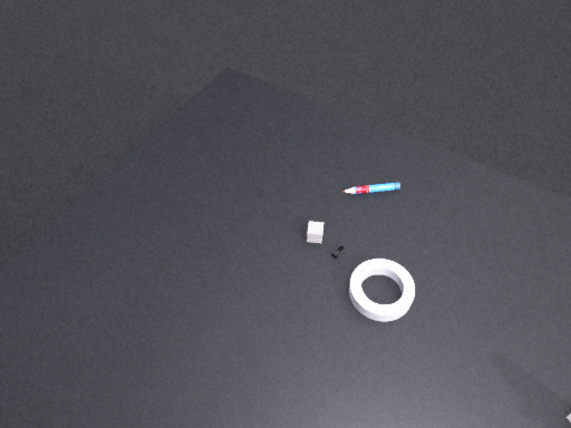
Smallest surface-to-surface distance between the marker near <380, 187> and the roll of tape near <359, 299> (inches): 7
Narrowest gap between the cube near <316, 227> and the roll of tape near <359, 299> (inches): 4
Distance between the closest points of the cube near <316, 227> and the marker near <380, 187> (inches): 4
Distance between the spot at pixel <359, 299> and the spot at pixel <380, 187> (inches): 11
